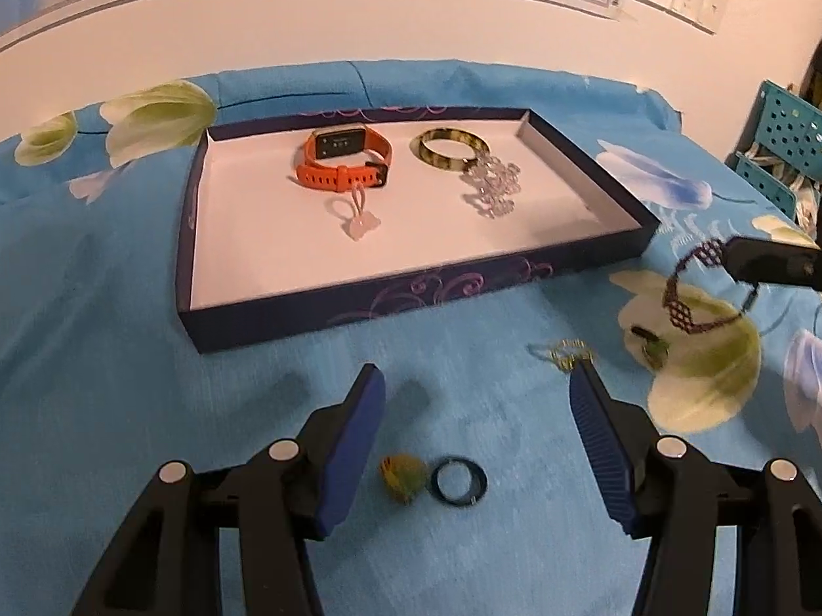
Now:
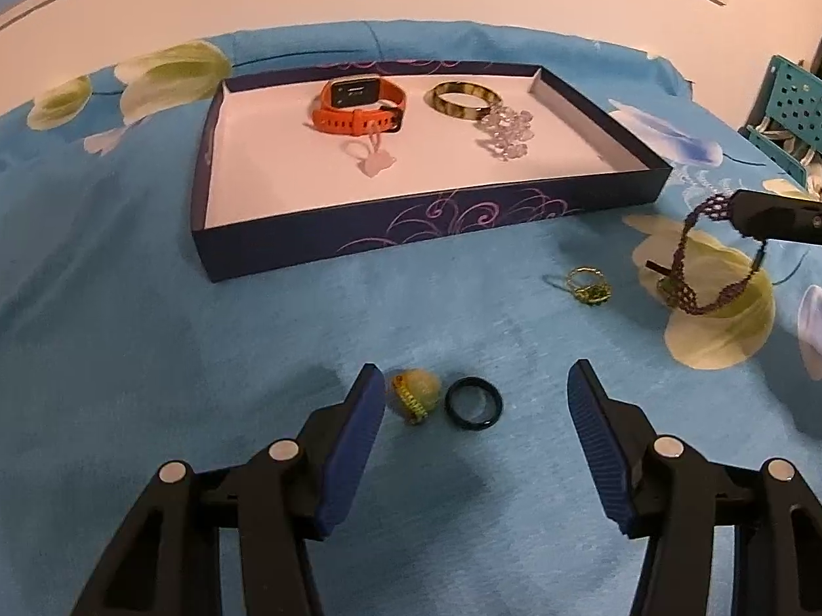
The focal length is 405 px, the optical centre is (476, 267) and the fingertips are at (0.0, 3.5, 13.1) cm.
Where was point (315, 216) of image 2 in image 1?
[298, 297]
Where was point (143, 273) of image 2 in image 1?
[132, 342]
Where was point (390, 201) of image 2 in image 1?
[374, 281]
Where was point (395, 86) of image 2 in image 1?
[381, 136]
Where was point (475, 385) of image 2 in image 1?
[461, 464]
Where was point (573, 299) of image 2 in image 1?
[558, 370]
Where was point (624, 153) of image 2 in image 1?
[613, 206]
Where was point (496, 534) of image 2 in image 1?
[481, 600]
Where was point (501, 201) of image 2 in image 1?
[487, 272]
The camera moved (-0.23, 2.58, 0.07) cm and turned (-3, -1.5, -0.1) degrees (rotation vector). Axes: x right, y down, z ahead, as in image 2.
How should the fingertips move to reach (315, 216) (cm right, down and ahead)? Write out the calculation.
Same point in image 1: (298, 297)
Lens distortion: too large to triangulate
Estimated depth ≈ 16.3 cm
Right of the camera ≈ -6.9 cm
Down from the camera ≈ -2.2 cm
Offset = (right, down, depth) - fingertips = (-6.9, -2.2, 16.3) - (0.0, 3.5, 13.1) = (-6.9, -5.7, 3.2) cm
Between the fingers? no
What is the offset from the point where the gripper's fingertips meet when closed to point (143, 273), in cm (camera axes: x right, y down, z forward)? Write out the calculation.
Same point in image 1: (132, 342)
Lens distortion: too large to triangulate
Estimated depth ≈ 15.0 cm
Right of the camera ≈ -16.5 cm
Down from the camera ≈ 0.3 cm
Offset = (right, down, depth) - fingertips = (-16.5, 0.3, 15.0) - (0.0, 3.5, 13.1) = (-16.5, -3.2, 1.9) cm
Between the fingers? no
